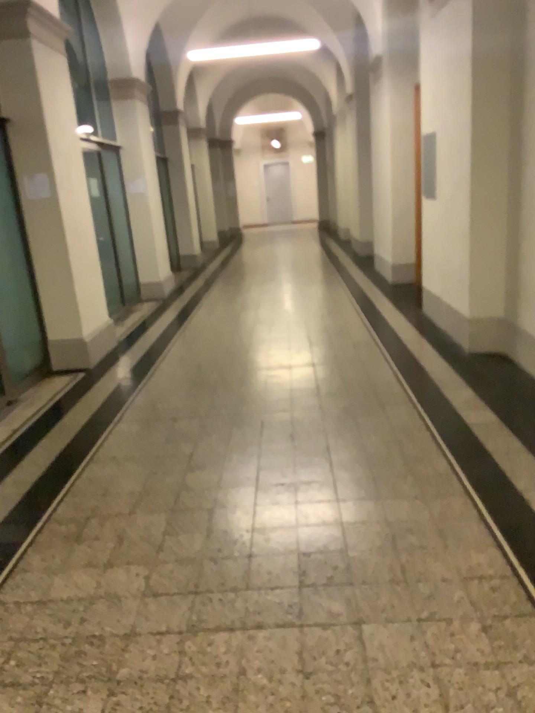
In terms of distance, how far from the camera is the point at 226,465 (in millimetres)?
3236

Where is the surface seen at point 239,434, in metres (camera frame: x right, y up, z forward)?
(-0.17, -0.53, 3.62)

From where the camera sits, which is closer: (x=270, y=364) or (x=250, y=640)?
(x=250, y=640)

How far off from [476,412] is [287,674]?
225cm

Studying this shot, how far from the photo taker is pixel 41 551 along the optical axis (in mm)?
2559

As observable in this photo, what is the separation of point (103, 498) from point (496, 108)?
12.7 ft

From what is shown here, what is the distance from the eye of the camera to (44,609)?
219cm

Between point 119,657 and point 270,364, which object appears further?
point 270,364

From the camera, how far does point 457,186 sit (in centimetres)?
489

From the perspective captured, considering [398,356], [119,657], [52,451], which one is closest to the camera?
[119,657]

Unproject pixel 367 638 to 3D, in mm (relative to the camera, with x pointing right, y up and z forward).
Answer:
(336, -957, 1927)

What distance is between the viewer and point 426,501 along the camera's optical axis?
106 inches

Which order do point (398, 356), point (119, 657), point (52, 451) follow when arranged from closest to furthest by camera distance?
point (119, 657)
point (52, 451)
point (398, 356)

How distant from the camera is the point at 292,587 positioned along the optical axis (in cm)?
220

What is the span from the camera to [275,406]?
13.1 ft

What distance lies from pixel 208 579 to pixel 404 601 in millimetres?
749

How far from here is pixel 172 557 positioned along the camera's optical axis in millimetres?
2453

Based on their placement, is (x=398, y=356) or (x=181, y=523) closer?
(x=181, y=523)

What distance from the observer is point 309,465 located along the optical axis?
3.15 m

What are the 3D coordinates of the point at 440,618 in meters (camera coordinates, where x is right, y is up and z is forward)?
(0.59, -0.92, 1.98)

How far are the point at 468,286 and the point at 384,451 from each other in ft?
6.92

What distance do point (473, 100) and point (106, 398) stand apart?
3.57 m

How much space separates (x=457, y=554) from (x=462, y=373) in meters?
2.22
